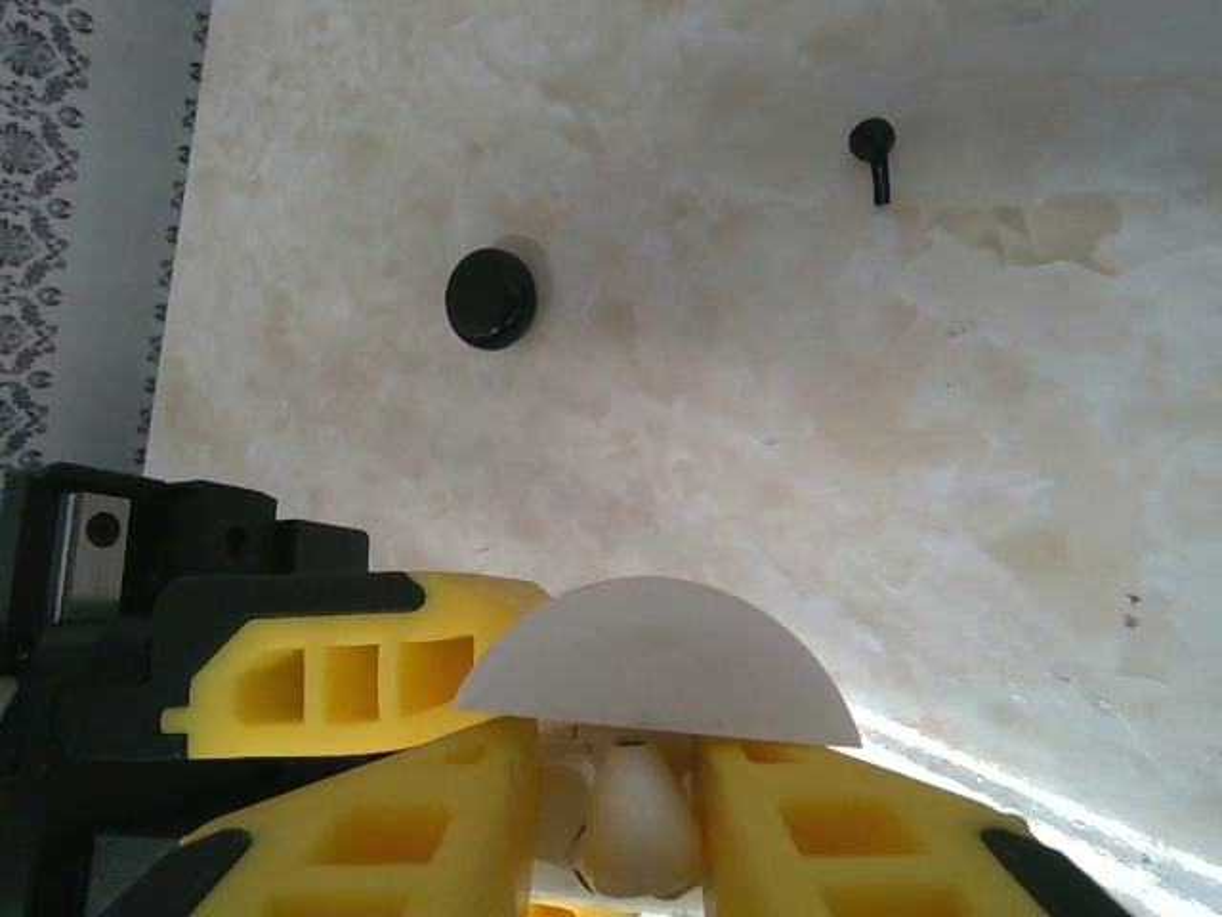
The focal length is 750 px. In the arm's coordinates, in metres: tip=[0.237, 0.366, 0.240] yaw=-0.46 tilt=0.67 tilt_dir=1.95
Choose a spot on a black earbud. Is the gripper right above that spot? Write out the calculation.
Black earbud: pixel (871, 142)
Going straight down, the gripper lands at: (616, 750)
Offset right in the image ~ -0.012 m (measured parallel to the ground, though from here the point appears right of the landing spot)
Offset up in the image ~ 0.154 m
Image right, in the arm's axes = (cos(yaw), sin(yaw)) = (cos(-0.46), sin(-0.46)) = (0.896, -0.444)
Image up, in the arm's axes = (-sin(yaw), cos(yaw)) = (0.444, 0.896)
Move = offset right * image right + offset up * image up = -0.012 * (0.896, -0.444) + 0.154 * (0.444, 0.896) = (0.058, 0.143) m
Target = tip + move = (0.237, 0.366) + (0.058, 0.143) = (0.295, 0.509) m
Distance to move = sqrt(0.058**2 + 0.143**2) = 0.154 m
Lined up (within 0.02 m)? 0.154 >= 0.02, so no
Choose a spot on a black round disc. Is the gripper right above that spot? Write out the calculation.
Black round disc: pixel (489, 291)
Going straight down, the gripper lands at: (616, 750)
Offset right in the image ~ -0.186 m
Offset up in the image ~ 0.114 m
Image right, in the arm's axes = (cos(yaw), sin(yaw)) = (cos(-0.46), sin(-0.46)) = (0.896, -0.444)
Image up, in the arm's axes = (-sin(yaw), cos(yaw)) = (0.444, 0.896)
Move = offset right * image right + offset up * image up = -0.186 * (0.896, -0.444) + 0.114 * (0.444, 0.896) = (-0.116, 0.185) m
Target = tip + move = (0.237, 0.366) + (-0.116, 0.185) = (0.121, 0.551) m
Distance to move = sqrt((-0.116)**2 + 0.185**2) = 0.218 m
Lined up (within 0.02 m)? 0.218 >= 0.02, so no
